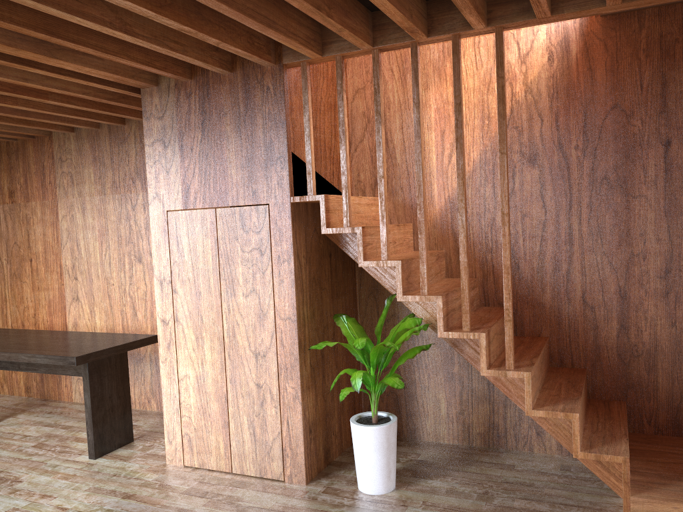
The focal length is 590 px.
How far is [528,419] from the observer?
357cm

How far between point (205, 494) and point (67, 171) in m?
3.11

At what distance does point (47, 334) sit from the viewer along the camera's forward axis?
4.42 m

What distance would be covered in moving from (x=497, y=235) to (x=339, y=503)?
1.77 meters

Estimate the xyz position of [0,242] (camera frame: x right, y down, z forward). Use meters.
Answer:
(-3.19, -0.16, 5.37)

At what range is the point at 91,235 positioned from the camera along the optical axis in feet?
16.1

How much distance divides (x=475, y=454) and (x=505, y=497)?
566 millimetres

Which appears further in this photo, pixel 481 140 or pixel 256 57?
pixel 481 140

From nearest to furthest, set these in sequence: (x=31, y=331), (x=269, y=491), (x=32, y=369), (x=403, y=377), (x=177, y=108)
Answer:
(x=269, y=491) → (x=177, y=108) → (x=403, y=377) → (x=32, y=369) → (x=31, y=331)

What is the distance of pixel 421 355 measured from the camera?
381 cm

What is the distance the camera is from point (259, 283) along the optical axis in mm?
3292

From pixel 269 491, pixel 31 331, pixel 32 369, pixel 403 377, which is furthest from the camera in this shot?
pixel 31 331

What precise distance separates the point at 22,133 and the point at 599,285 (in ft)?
14.8

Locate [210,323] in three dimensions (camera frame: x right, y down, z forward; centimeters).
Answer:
(-82, 38, 345)

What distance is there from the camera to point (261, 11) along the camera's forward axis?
251 centimetres

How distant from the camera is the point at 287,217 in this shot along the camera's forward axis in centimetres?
319

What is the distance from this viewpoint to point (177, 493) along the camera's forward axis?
3244 mm

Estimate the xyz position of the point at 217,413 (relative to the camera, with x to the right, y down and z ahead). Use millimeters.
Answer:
(-785, 908, 3479)

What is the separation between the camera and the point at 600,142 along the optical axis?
3.29 meters

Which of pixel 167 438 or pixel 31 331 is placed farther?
pixel 31 331

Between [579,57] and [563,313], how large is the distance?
145 cm

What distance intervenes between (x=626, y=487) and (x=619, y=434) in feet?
1.04
